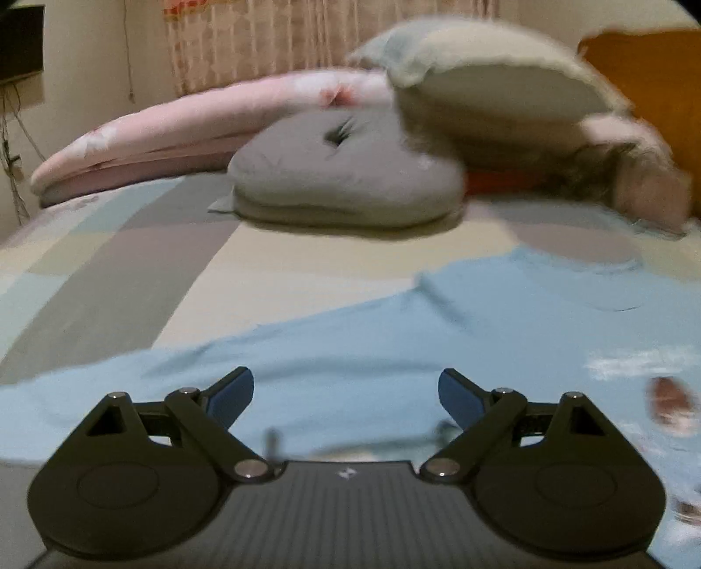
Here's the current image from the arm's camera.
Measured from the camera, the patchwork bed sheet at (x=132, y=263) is 34.6 cm away.
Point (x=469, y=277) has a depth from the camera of 29.6 cm.
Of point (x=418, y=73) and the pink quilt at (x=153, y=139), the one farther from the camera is the pink quilt at (x=153, y=139).
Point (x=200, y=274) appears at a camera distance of 31.7 cm.
